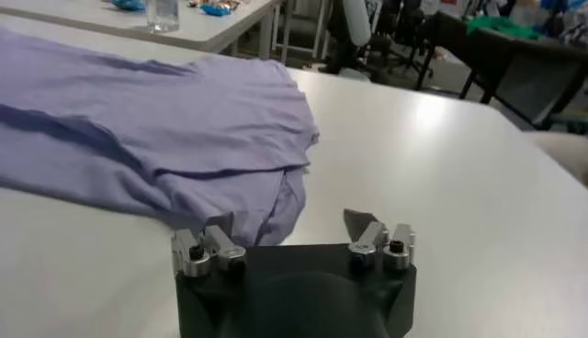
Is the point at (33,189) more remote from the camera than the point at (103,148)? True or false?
False.
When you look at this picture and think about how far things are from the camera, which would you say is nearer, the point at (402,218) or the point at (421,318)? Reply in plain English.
The closer one is the point at (421,318).
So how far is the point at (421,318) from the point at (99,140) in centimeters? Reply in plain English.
~33.0 cm
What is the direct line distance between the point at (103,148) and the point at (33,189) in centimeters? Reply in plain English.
I get 6.8 cm.
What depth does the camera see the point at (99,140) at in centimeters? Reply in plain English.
I'd estimate 30.6 cm.
